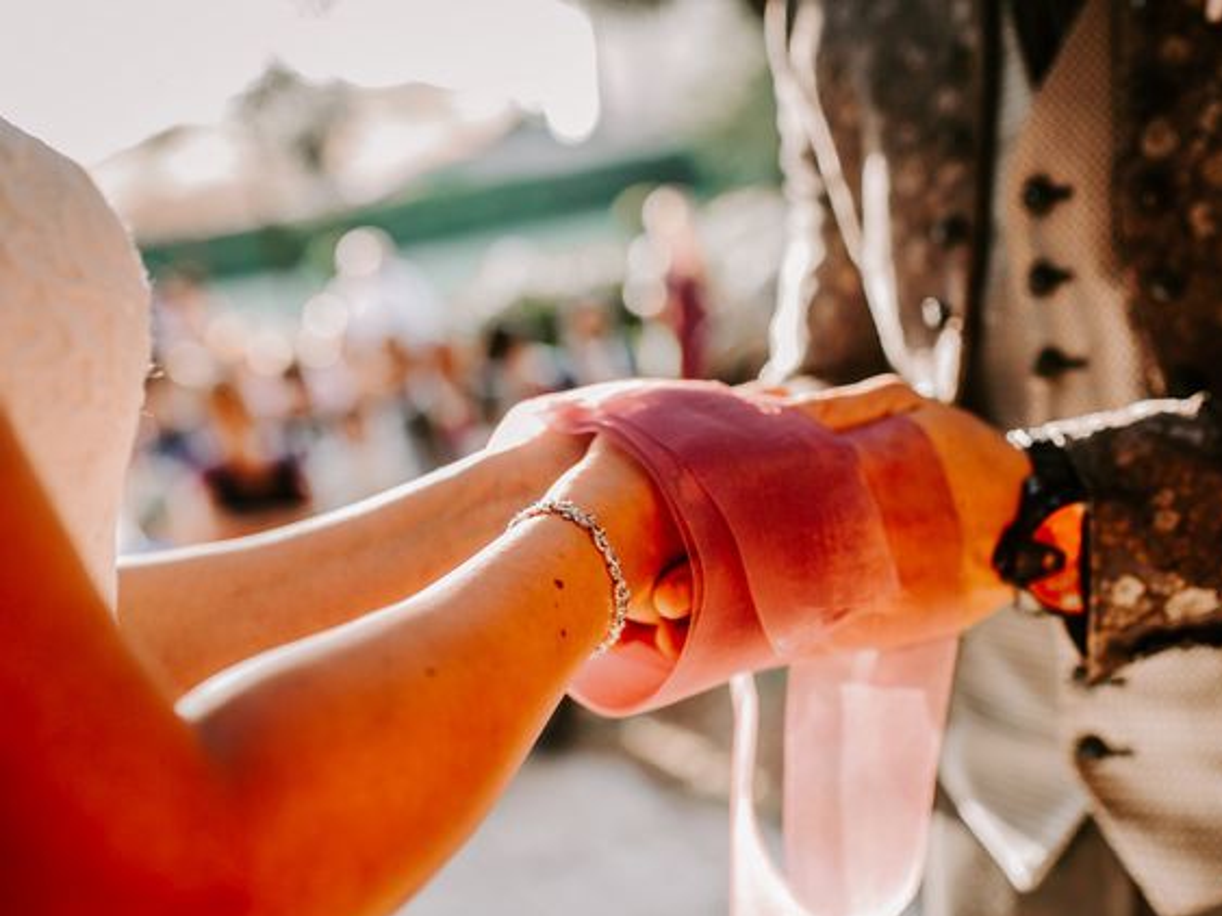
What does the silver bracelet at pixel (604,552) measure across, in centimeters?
Around 5.9 centimeters across.
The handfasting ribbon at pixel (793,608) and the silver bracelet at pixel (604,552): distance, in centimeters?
Around 10.3 centimeters, point to point.
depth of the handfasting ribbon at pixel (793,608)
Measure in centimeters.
The handfasting ribbon at pixel (793,608) sits about 55.2 centimeters away.
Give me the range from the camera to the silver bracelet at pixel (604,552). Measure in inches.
Around 19.5 inches.
